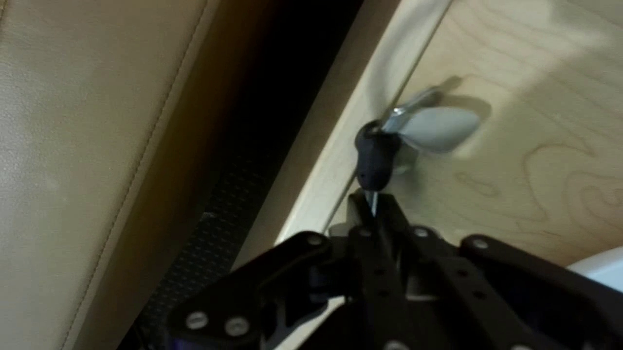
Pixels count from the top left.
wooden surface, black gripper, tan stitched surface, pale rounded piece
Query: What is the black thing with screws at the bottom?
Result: It is the robot's or hand-held tool's gripper.
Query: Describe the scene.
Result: A black gripper reaches over a light wooden surface with a raised edge. Near its tip are a small black piece and a pale, rounded piece. A tan, stitched surface fills the left side, with a dark gap beside it.
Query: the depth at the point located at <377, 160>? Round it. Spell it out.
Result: Fifteen centimetres
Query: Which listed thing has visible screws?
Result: Gripper
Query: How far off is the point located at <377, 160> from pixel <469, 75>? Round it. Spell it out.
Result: Six centimetres
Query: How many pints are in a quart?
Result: Two pints
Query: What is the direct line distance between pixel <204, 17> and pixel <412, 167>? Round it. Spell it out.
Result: Thirteen centimetres
